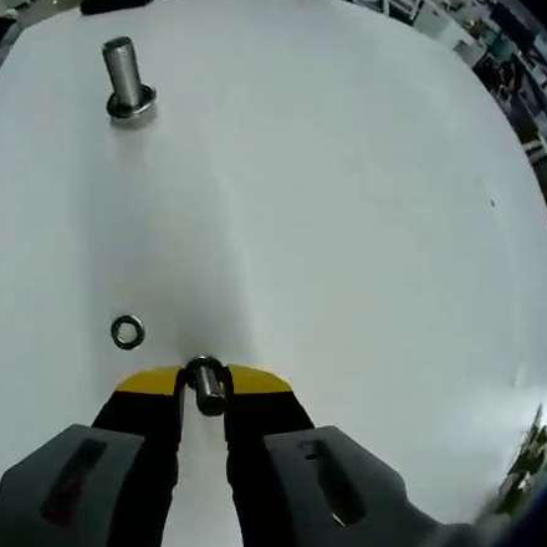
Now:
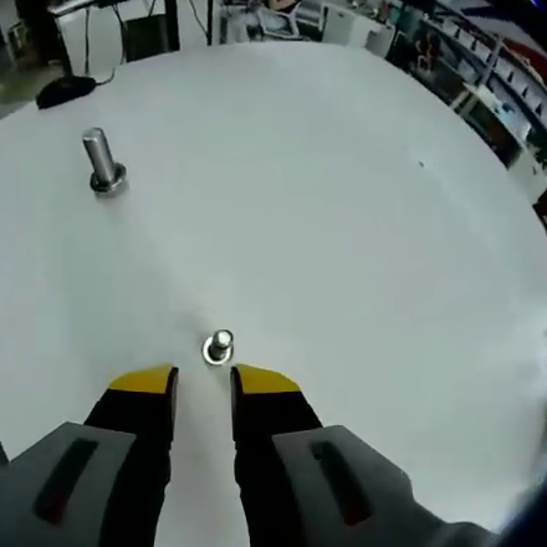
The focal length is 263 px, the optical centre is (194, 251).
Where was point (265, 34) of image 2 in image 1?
[354, 2]
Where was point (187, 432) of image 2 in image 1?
hidden
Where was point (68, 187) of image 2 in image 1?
[86, 107]
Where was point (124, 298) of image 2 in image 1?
[112, 263]
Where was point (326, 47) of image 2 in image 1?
[419, 37]
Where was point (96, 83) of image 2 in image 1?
out of view
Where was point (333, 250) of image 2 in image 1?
[380, 276]
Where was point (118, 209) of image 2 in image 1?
[137, 142]
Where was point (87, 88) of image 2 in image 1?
[142, 1]
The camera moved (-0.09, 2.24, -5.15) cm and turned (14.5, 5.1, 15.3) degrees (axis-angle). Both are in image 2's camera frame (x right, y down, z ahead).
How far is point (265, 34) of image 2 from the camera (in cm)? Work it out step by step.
In image 1: (354, 2)
Lens distortion: too large to triangulate
Depth ≈ 161.3 cm
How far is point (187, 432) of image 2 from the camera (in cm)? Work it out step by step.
In image 1: hidden, so can't triangulate
Depth ≈ 14.2 cm
